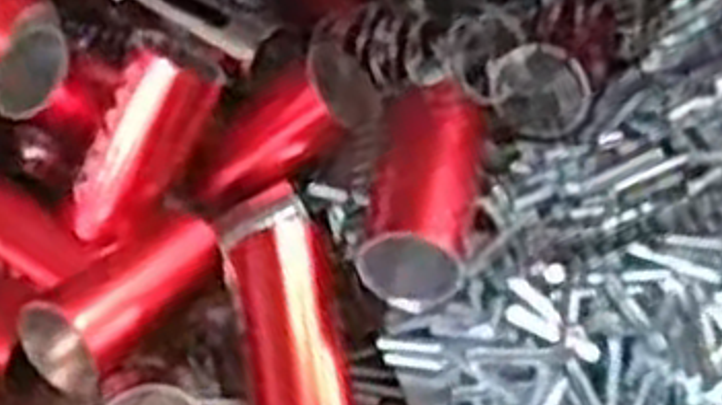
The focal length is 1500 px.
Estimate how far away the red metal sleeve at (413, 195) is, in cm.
43.7
